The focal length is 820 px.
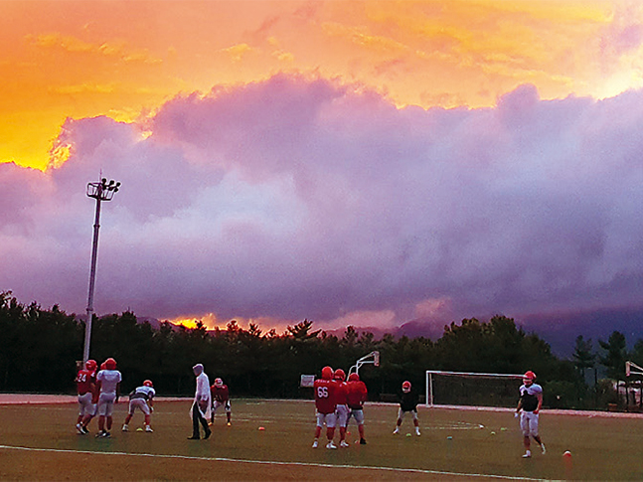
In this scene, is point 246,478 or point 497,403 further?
point 497,403

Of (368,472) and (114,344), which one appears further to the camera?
(114,344)

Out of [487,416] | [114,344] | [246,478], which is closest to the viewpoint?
[246,478]

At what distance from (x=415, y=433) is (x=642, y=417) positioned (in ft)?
93.0

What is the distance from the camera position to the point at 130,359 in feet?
242

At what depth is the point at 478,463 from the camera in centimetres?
1783

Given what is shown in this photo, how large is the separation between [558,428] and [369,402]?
31643mm

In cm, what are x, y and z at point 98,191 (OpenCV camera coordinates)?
(-1299, -290, 4782)

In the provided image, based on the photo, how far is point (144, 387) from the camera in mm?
26115

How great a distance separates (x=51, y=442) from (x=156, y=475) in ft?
23.5

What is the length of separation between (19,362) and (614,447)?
5497cm

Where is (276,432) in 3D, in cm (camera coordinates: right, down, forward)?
(-144, 618, 2642)

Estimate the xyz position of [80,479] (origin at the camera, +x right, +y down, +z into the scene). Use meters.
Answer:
(-4.01, 3.98, 13.68)

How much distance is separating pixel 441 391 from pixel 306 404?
1208 centimetres

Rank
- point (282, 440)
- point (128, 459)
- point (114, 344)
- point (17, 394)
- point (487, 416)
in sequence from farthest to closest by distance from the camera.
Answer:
1. point (114, 344)
2. point (17, 394)
3. point (487, 416)
4. point (282, 440)
5. point (128, 459)

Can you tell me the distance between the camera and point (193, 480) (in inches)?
540

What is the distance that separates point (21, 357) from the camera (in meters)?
67.8

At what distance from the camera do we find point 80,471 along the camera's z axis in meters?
14.6

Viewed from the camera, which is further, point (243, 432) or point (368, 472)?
point (243, 432)

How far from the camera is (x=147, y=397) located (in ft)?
82.4

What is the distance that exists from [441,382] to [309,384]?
433 inches

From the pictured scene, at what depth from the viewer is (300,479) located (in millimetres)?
14218

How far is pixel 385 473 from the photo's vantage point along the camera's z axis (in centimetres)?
1510
